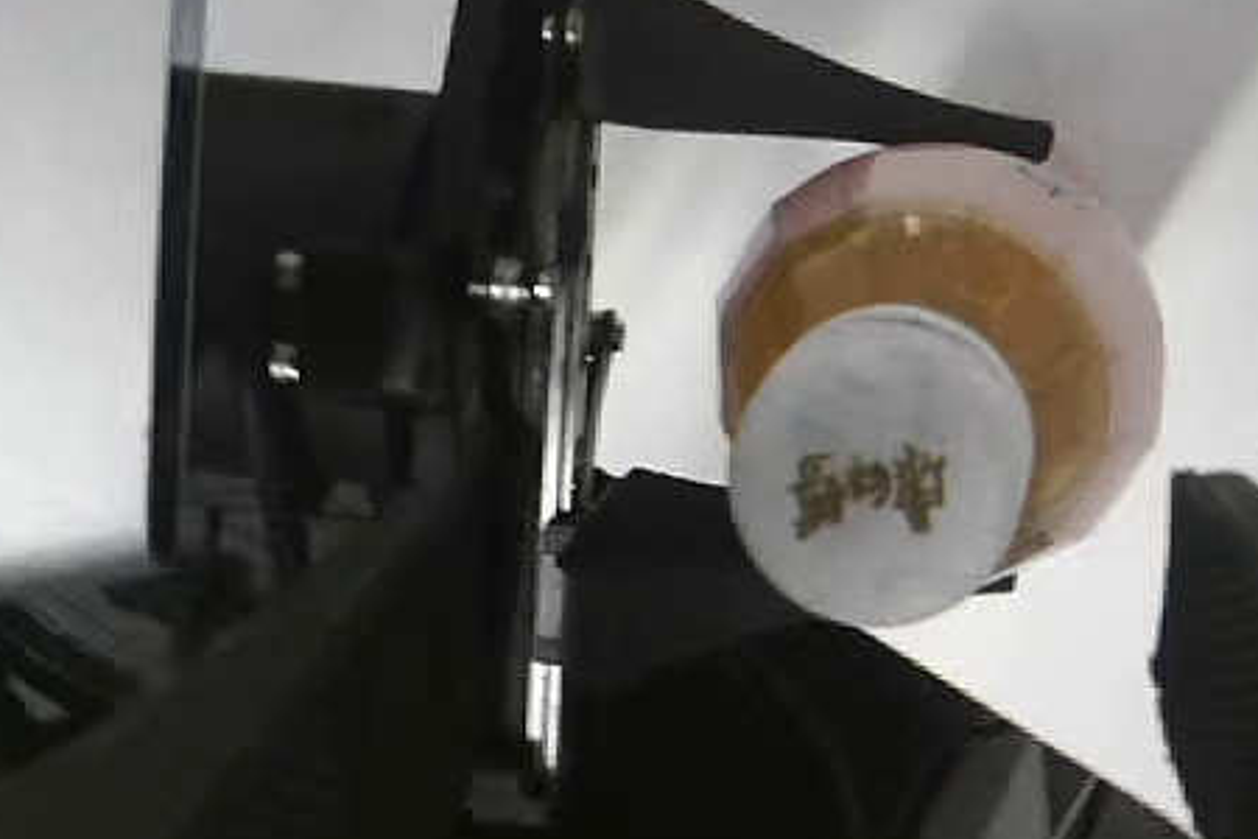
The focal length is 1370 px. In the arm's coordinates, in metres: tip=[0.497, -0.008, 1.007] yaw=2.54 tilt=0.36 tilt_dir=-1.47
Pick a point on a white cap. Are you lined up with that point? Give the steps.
White cap: at (881, 454)
Spot straight below the gripper: (843, 547)
Error right in the image ≈ 0.004 m
Error up in the image ≈ 0.010 m
Image right, in the arm's axes = (cos(yaw), sin(yaw)) = (cos(2.54), sin(2.54)) = (-0.824, 0.566)
Image up, in the arm's axes = (-sin(yaw), cos(yaw)) = (-0.566, -0.824)
Move = error right × image right + error up × image up = 0.004 × (-0.824, 0.566) + 0.010 × (-0.566, -0.824) = (-0.009, -0.006) m
New position = tip + move = (0.497, -0.008) + (-0.009, -0.006) = (0.488, -0.014) m
Length of the move = √((-0.009)² + (-0.006)²) = 0.011 m
Lined up (within 0.02 m)? 0.011 < 0.02, so yes
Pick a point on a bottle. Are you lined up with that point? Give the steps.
Bottle: at (946, 359)
Spot straight below the gripper: (843, 547)
Error right in the image ≈ 0.008 m
Error up in the image ≈ 0.018 m
Image right, in the arm's axes = (cos(yaw), sin(yaw)) = (cos(2.54), sin(2.54)) = (-0.824, 0.566)
Image up, in the arm's axes = (-sin(yaw), cos(yaw)) = (-0.566, -0.824)
Move = error right × image right + error up × image up = 0.008 × (-0.824, 0.566) + 0.018 × (-0.566, -0.824) = (-0.017, -0.010) m
New position = tip + move = (0.497, -0.008) + (-0.017, -0.010) = (0.480, -0.018) m
Length of the move = √((-0.017)² + (-0.010)²) = 0.01972 m
Lined up (within 0.02 m)? 0.01972 < 0.02, so yes
